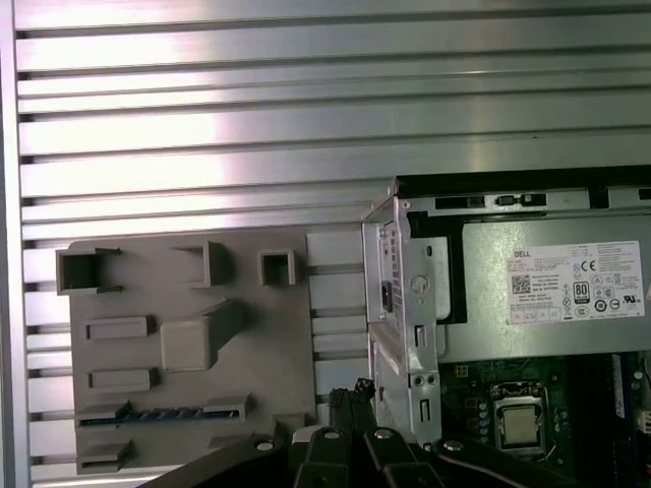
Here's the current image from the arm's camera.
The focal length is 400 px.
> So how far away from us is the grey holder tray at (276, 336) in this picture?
14.4 in.
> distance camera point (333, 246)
14.8 in.
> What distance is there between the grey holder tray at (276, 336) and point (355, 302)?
3.1 in.
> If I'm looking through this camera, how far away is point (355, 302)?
14.8 in.
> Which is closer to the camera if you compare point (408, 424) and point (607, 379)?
Point (408, 424).
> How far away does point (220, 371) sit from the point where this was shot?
14.3 in.
